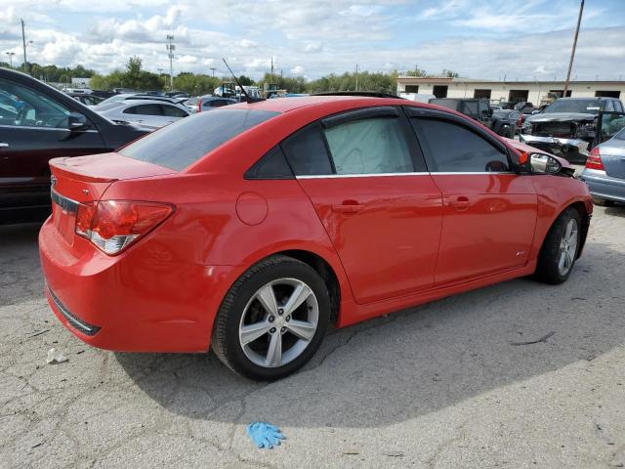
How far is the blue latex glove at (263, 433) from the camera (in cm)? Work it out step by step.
Edge pixels: (247, 435), (284, 435)
Real size: about 17.7 cm
Apparent size = 284 - 247 = 37 px
Focal length: about 500 px
Depth = focal length * real size / apparent size = 500 * 17.7 / 37 = 239.2 cm
